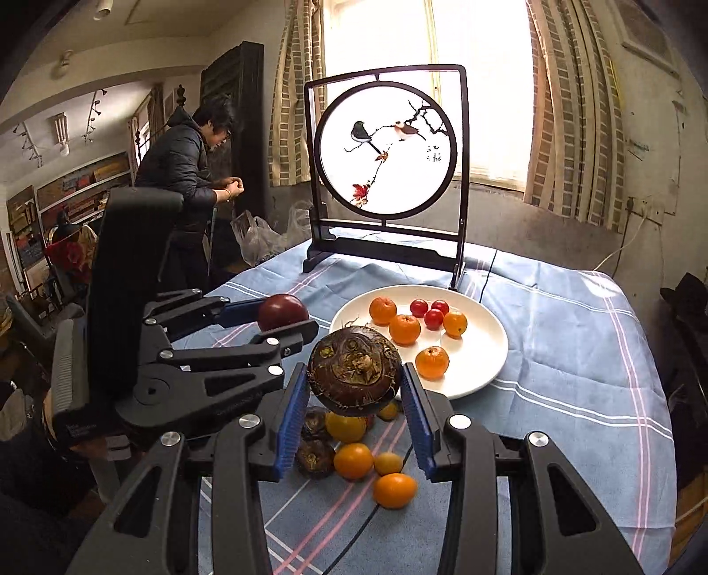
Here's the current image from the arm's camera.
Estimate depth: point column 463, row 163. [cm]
Roughly 42.3 centimetres
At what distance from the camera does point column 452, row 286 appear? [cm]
Roughly 50.1 centimetres
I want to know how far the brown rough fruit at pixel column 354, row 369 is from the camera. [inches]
Roughly 4.2 inches
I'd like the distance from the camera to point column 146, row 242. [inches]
Roughly 2.7 inches
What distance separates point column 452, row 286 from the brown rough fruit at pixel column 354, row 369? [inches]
Roughly 17.3 inches
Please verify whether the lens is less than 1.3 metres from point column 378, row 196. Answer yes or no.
Yes
